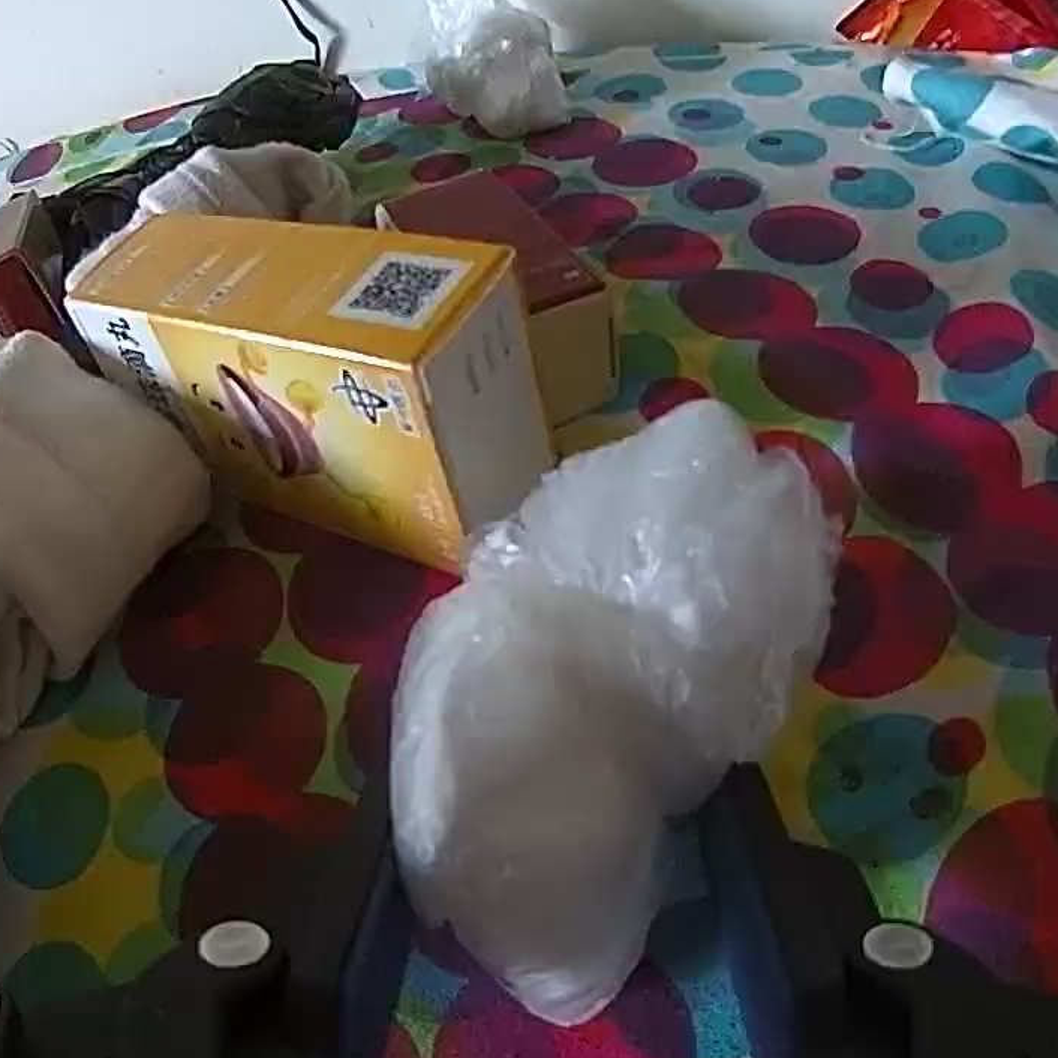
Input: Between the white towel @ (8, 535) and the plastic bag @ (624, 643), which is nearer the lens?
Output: the plastic bag
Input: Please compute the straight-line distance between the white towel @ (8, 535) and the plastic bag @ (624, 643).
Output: Roughly 10.4 cm in a straight line.
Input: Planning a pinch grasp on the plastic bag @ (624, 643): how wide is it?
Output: About 3.8 cm, judging by the image.
